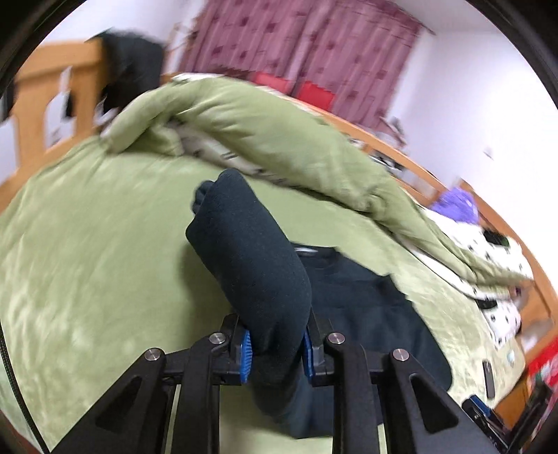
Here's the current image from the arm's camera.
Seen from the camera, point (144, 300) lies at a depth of 24 cm.
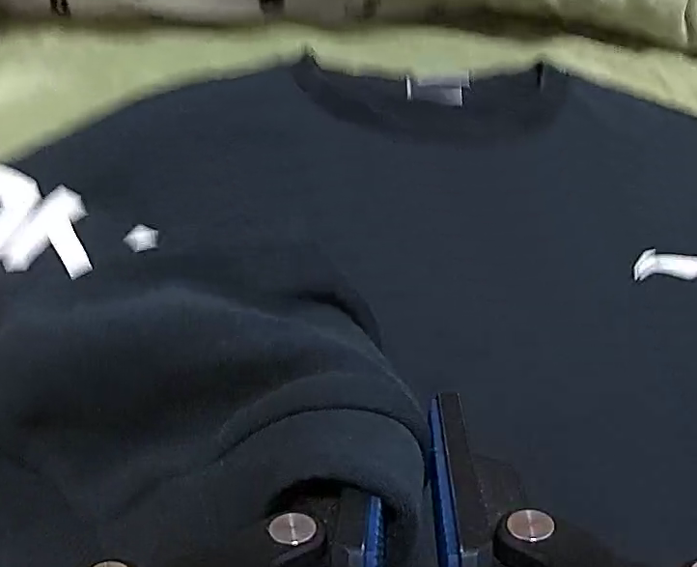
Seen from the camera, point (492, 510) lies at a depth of 8 cm.
